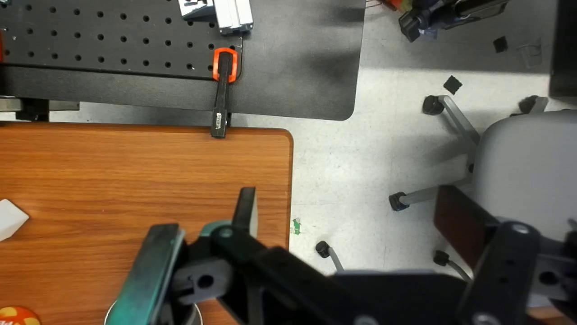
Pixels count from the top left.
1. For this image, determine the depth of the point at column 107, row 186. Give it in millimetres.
419 millimetres.
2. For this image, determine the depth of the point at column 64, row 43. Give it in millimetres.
383 millimetres.
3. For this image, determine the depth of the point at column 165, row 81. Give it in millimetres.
408 millimetres.
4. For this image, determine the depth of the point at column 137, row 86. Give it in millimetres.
406 millimetres.
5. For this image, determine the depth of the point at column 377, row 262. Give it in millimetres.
1298 millimetres.
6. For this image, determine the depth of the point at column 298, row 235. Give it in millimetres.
1238 millimetres.
